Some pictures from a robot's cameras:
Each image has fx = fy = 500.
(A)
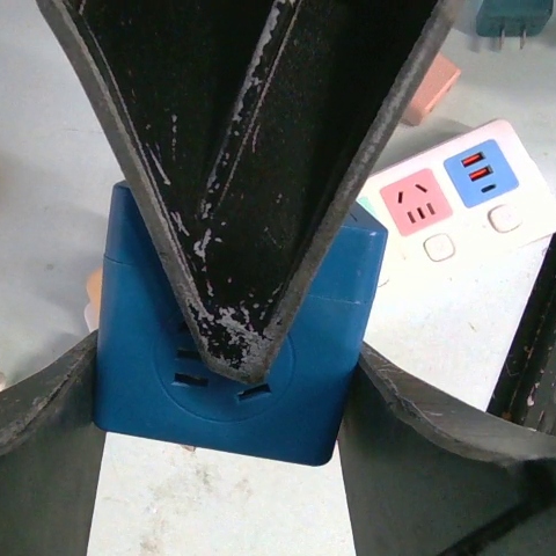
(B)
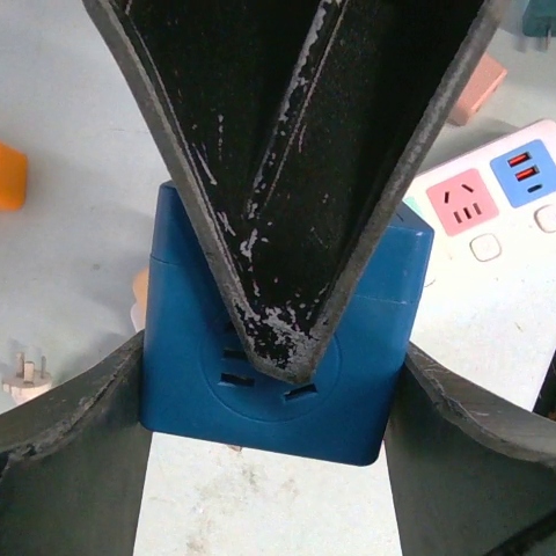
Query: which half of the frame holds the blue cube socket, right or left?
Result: Right.
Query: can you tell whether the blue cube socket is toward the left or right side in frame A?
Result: Right.
